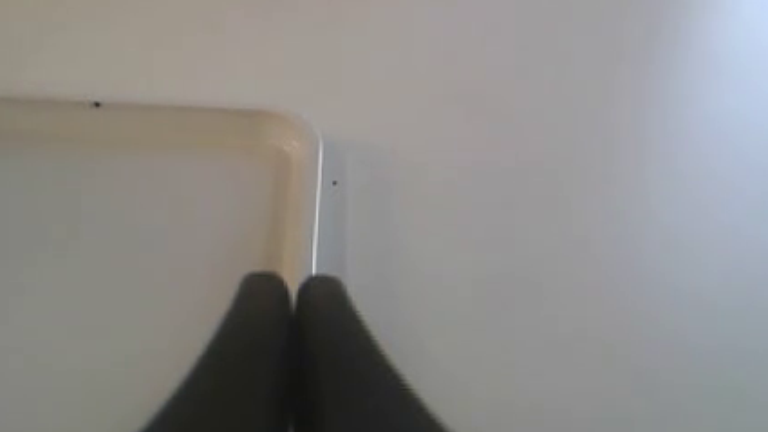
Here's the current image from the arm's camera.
In the left-right direction, how far is the tray at (123,120) from the fingers?
Answer: 0.071 meters left
Would the hand remain short of the tray at (123,120) following a 0.19 meters forward move along its axis? Return a boolean.
Answer: true
